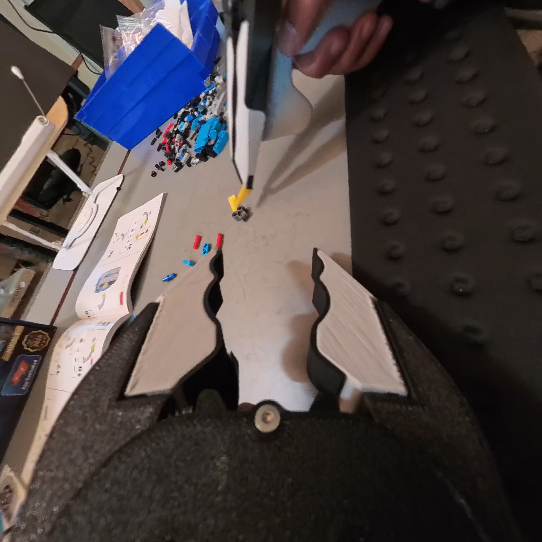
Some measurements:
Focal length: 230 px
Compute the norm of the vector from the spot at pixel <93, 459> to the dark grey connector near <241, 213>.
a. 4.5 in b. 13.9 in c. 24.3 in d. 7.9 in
d. 7.9 in
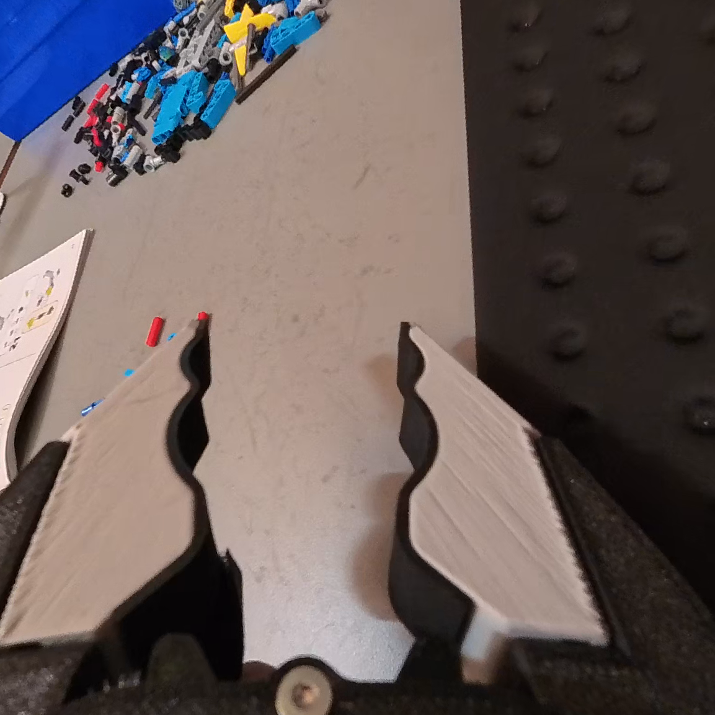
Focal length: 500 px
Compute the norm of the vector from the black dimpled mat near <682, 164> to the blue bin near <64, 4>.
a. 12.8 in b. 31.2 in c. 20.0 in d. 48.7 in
c. 20.0 in
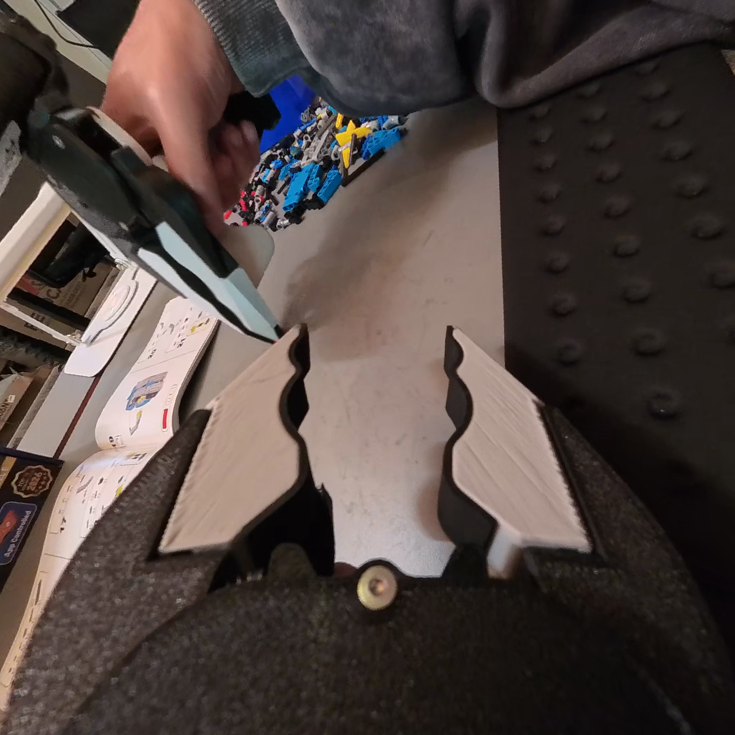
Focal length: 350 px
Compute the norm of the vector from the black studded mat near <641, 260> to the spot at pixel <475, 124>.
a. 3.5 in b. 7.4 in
b. 7.4 in
